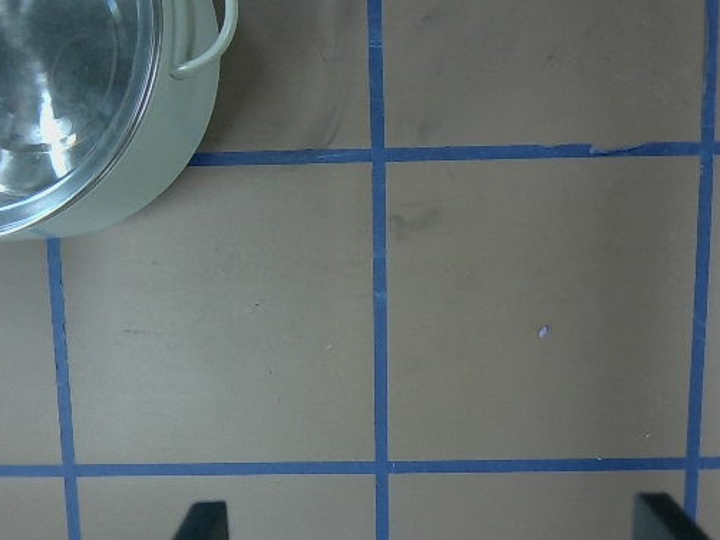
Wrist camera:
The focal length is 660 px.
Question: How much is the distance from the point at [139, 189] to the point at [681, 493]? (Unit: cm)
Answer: 45.5

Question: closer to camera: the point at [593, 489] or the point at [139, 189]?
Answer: point at [139, 189]

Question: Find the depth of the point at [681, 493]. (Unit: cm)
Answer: 50.4

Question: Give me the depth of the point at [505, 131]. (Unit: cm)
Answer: 47.3

